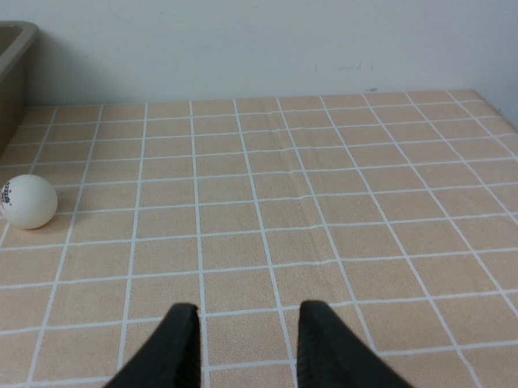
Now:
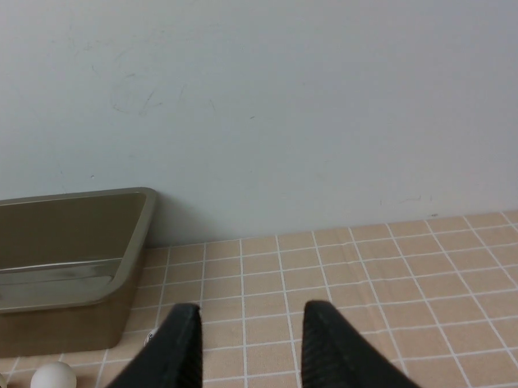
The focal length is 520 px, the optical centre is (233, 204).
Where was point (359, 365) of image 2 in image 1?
on the gripper
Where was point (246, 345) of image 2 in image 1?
[139, 208]
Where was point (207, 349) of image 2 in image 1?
[88, 211]
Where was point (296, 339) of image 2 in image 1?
[203, 203]
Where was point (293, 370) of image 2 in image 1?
[194, 234]
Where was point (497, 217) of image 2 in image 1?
[441, 95]
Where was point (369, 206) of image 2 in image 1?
[301, 72]
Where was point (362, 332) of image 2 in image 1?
[282, 198]
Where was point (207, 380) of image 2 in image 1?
[81, 244]
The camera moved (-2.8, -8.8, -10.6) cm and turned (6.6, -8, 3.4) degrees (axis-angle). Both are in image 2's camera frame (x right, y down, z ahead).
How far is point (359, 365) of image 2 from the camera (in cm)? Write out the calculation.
Same point in image 1: it moves with the camera, so can't triangulate
Estimated depth ≈ 8.5 cm
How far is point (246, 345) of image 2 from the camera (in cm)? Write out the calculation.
Same point in image 1: (139, 208)
Lens distortion: small
With the camera's turn undone = (139, 208) rotated by (-6.6, 8, -3.4) degrees = (214, 271)
Disparity in y = 271 - 345 = -74 px
Pixels from centre = 271 - 204 = 67 px
Depth = (focal length × move down - pixels from centre × move ahead) / disparity = (520 × (-8.8) - 67 × (-10.6)) / (-74) = (-4576 - (-710.2)) / (-74) = -3865.8 / (-74) = 52.2 cm
